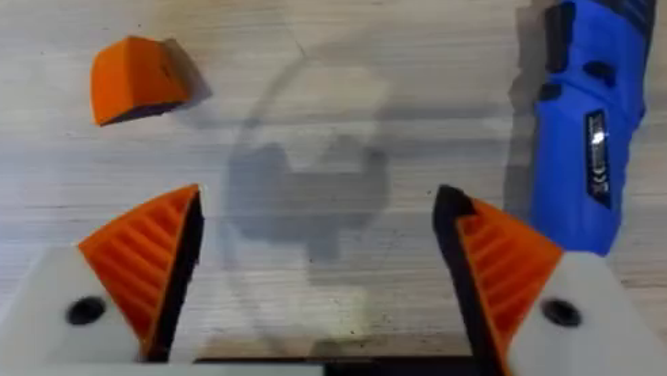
Question: How far into the scene is the blue screwdriver @ (590, 92), counting from the camera? No need to be exact.
Answer: 26 centimeters

Question: camera to the surface at (483, 75) distance pls
No need to be exact.
Answer: 29 centimeters

Question: please estimate depth for the surface at (279, 333)
No need to be exact.
Answer: 33 centimeters

